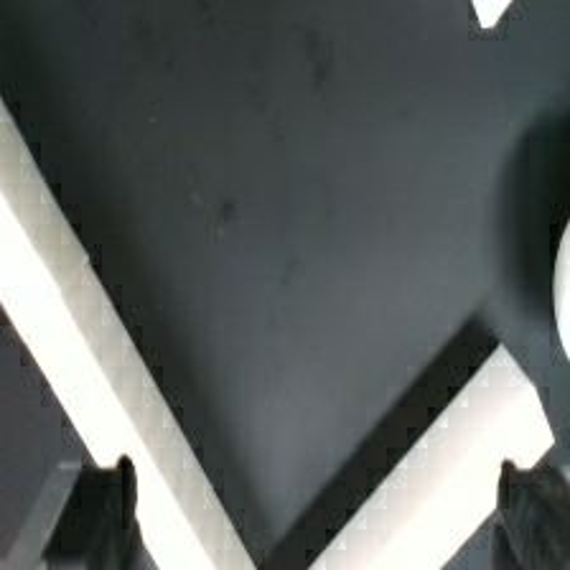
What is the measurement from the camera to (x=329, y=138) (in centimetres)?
19.5

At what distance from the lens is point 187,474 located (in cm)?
20.6

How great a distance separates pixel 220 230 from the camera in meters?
0.20

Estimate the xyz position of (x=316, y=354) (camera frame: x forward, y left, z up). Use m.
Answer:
(0.213, -0.015, -0.022)

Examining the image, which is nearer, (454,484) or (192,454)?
(454,484)

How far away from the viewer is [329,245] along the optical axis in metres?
0.20

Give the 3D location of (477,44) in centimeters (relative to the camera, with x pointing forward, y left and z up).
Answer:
(19.0, -8.9, 6.3)

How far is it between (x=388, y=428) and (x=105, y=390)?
0.472ft

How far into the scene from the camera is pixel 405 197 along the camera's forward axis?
7.92 inches

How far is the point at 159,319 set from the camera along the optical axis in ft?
0.68

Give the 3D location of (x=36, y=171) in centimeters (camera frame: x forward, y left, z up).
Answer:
(19.1, 11.9, 2.9)

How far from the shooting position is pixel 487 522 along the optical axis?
23.5 centimetres

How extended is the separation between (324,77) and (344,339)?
7.6cm

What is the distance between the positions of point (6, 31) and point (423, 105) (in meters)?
0.19

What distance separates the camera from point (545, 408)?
22.4cm

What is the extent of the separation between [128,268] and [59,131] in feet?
0.15

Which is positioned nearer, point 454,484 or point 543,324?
point 454,484

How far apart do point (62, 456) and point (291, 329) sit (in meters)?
0.13

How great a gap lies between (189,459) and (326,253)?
96 millimetres

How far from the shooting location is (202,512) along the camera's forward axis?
8.14 inches

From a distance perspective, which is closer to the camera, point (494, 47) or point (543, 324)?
point (494, 47)
